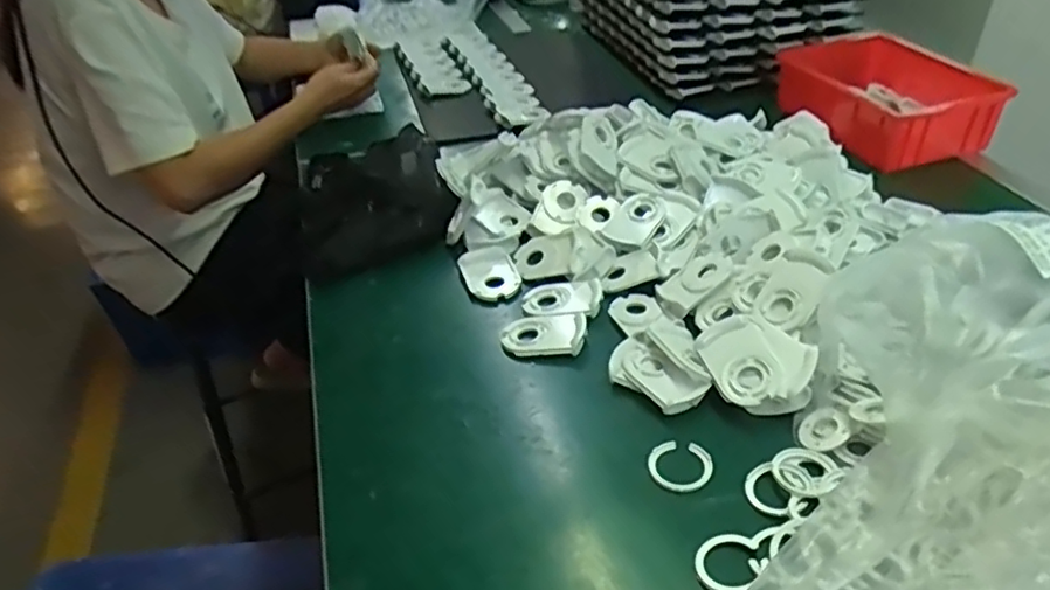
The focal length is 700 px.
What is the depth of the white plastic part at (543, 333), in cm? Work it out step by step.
Edges: (500, 336), (587, 333)
Real size: about 8.6 cm
Apparent size = sqrt((587 - 500)^2 + (336 - 333)^2) = 87 px
Distance from the camera = focal length * real size / apparent size = 700 * 8.6 / 87 = 69.2 cm
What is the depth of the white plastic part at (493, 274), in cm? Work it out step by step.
Edges: (476, 249), (498, 302)
Real size: about 6.5 cm
Apparent size = sqrt((498 - 476)^2 + (302 - 249)^2) = 57 px
Distance from the camera = focal length * real size / apparent size = 700 * 6.5 / 57 = 79.8 cm
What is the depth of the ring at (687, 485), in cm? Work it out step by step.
Edges: (646, 466), (714, 466)
Real size: about 5.6 cm
Apparent size = 714 - 646 = 68 px
Distance from the camera = focal length * real size / apparent size = 700 * 5.6 / 68 = 57.6 cm
